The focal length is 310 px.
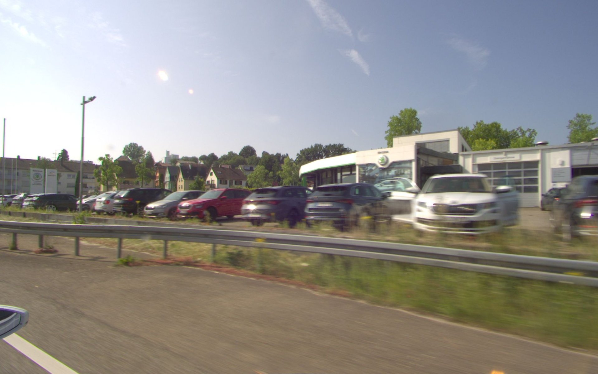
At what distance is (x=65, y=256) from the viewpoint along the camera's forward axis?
780 centimetres

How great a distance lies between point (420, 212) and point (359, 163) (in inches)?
741

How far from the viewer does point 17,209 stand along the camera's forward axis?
22.4m

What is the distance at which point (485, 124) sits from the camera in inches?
2774

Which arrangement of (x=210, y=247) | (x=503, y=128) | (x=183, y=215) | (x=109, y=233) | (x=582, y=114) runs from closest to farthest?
(x=109, y=233) → (x=210, y=247) → (x=183, y=215) → (x=582, y=114) → (x=503, y=128)

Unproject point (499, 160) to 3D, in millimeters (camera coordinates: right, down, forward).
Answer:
(15825, -2476, 24158)

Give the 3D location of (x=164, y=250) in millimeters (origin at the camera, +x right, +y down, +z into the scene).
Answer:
(-3349, 1387, 7598)

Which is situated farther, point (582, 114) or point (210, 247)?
point (582, 114)

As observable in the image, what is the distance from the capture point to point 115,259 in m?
7.61

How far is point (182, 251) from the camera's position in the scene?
846 centimetres

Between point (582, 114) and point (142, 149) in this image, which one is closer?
point (582, 114)

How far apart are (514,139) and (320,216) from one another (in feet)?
255

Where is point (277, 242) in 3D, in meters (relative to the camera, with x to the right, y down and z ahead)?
(-0.44, 1.00, 6.34)

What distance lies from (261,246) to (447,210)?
11.7 ft

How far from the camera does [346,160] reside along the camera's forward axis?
27356 mm

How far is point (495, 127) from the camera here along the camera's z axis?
73647mm

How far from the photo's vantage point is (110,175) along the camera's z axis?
7615 cm

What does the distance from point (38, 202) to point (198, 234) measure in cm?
2391

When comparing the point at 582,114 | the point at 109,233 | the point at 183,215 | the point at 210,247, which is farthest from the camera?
the point at 582,114

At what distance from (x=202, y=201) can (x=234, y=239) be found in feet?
24.1

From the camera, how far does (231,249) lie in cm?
782

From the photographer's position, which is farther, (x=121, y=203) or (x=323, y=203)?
(x=121, y=203)

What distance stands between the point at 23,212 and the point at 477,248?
27.0 metres
